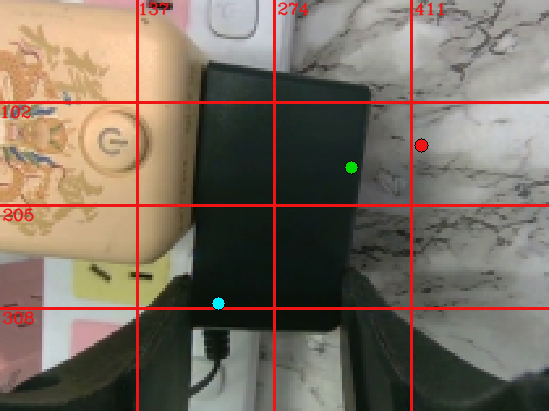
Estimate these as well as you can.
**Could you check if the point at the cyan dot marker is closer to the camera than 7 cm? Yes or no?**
no

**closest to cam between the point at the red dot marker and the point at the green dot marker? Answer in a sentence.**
The point at the green dot marker is in front.

